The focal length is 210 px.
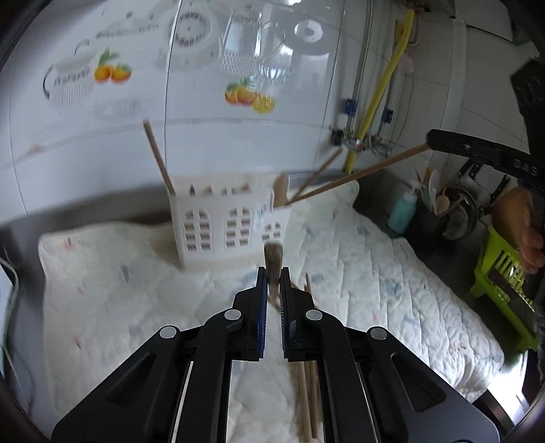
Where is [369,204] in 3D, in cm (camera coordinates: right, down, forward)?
(32.0, -5.5, 66.0)

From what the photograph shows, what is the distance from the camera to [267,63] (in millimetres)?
296

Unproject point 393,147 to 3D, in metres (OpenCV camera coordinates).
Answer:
(0.398, -0.244, 0.589)

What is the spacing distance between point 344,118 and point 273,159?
0.214 metres

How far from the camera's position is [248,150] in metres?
0.383

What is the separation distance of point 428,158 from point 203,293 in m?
0.678

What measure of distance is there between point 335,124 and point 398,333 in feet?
1.498

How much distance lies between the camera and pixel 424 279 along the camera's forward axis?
0.374 meters

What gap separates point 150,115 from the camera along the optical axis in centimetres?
25.5

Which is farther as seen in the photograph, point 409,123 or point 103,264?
point 409,123

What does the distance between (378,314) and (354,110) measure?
0.420 m

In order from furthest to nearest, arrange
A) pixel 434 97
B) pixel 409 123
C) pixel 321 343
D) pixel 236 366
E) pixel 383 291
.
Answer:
pixel 409 123
pixel 434 97
pixel 383 291
pixel 236 366
pixel 321 343

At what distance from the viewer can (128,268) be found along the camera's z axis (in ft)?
0.959

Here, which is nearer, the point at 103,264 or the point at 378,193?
the point at 103,264

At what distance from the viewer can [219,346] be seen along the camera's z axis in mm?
61

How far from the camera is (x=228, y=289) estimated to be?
30.9cm

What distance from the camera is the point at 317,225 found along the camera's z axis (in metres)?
0.498
